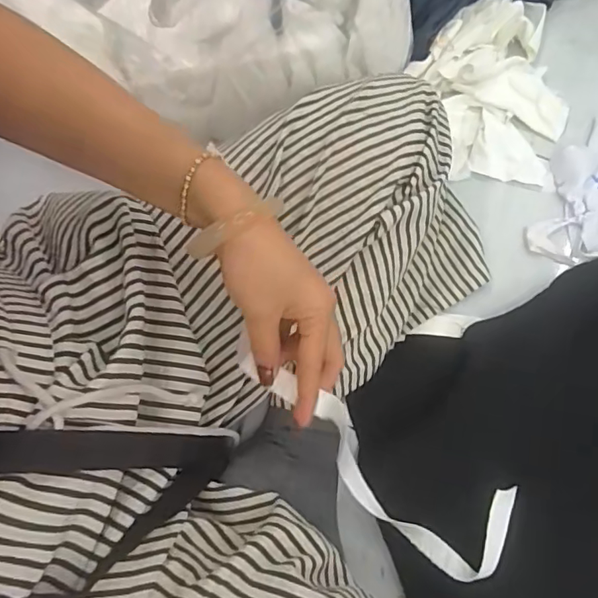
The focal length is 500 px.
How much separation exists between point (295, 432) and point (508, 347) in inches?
9.29

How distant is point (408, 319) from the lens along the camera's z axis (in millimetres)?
538

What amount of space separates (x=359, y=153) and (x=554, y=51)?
406mm

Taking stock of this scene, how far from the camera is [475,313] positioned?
1.738 ft

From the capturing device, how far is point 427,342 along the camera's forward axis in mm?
535

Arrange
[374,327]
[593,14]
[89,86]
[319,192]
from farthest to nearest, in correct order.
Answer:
[593,14]
[374,327]
[319,192]
[89,86]

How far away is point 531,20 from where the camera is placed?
639 mm

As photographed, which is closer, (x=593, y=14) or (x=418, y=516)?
(x=418, y=516)

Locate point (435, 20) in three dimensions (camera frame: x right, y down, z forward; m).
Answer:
(0.183, -0.370, 0.618)

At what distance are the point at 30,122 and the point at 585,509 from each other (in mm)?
545

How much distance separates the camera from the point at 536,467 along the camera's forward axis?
465 mm

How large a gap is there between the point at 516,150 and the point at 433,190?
21.7 cm

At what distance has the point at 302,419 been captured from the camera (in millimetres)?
359

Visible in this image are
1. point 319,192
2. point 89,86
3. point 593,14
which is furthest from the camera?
point 593,14

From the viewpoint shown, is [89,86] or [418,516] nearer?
[89,86]

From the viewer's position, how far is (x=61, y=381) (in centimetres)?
36.0

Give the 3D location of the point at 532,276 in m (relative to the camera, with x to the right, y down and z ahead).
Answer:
(0.270, -0.026, 0.535)

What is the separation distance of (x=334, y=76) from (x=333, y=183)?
0.160m

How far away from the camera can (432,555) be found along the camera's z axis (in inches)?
18.09

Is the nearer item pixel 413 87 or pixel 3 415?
pixel 3 415

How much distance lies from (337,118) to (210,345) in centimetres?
23.2

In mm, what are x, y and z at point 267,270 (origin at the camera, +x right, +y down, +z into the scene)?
(-16, -20, 328)

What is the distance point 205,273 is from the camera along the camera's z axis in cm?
44.6
